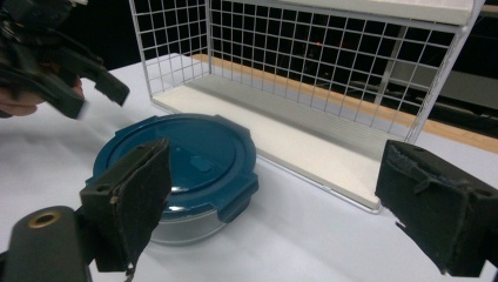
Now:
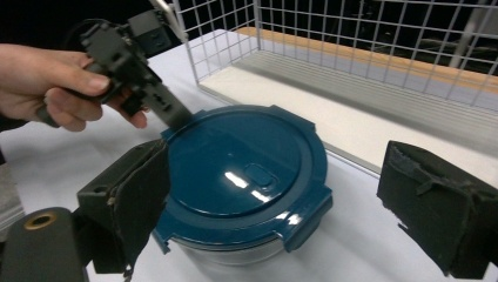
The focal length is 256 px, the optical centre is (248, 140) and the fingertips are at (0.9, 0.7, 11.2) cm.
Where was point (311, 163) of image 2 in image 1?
[244, 158]
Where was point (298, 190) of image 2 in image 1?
[232, 176]
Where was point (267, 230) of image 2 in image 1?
[204, 202]
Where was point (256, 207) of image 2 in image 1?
[196, 186]
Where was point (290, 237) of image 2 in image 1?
[223, 208]
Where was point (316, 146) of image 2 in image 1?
[249, 146]
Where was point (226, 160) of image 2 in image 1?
[174, 153]
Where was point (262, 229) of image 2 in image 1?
[200, 201]
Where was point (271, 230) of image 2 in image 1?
[208, 202]
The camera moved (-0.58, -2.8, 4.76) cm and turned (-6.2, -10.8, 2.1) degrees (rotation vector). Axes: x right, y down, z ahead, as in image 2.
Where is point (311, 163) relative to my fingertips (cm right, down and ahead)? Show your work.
In image 1: (244, 158)
Lens distortion: small
With the camera's turn undone = (244, 158) rotated by (6.2, 10.8, -2.1) degrees = (293, 129)
Disparity in y = 129 − 163 = -34 px
Pixels from centre = 129 − 140 = -11 px
Depth = (focal length × move down − pixels from centre × move ahead) ÷ disparity = (256 × (-2.8) − (-11) × 4.76) ÷ (-34) = (-716.8 − (-52.36)) ÷ (-34) = -664.44 ÷ (-34) = 19.5 cm
Right of the camera = (x − centre x) × depth ÷ focal length = (311 − 248) × 19.5 ÷ 256 = 4.8 cm
Down from the camera = (y − centre y) × depth ÷ focal length = (163 − 140) × 19.5 ÷ 256 = 1.8 cm
From the fingertips = (right, down, depth) − fingertips = (4.8, 1.8, 19.5) − (0.9, 0.7, 11.2) = (3.9, 1.1, 8.3) cm
Between the fingers? no
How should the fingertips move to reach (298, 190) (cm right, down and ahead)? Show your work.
In image 1: (232, 176)
Lens distortion: small
With the camera's turn undone = (232, 176) rotated by (6.2, 10.8, -2.1) degrees = (281, 148)
Disparity in y = 148 − 190 = -42 px
Pixels from centre = 148 − 140 = 8 px
Depth = (focal length × move down − pixels from centre × move ahead) ÷ disparity = (256 × (-2.8) − 8 × 4.76) ÷ (-42) = (-716.8 − 38.08) ÷ (-42) = -754.88 ÷ (-42) = 18.0 cm
Right of the camera = (x − centre x) × depth ÷ focal length = (298 − 248) × 18.0 ÷ 256 = 3.5 cm
Down from the camera = (y − centre y) × depth ÷ focal length = (190 − 140) × 18.0 ÷ 256 = 3.5 cm
From the fingertips = (right, down, depth) − fingertips = (3.5, 3.5, 18.0) − (0.9, 0.7, 11.2) = (2.6, 2.8, 6.8) cm
Between the fingers? no
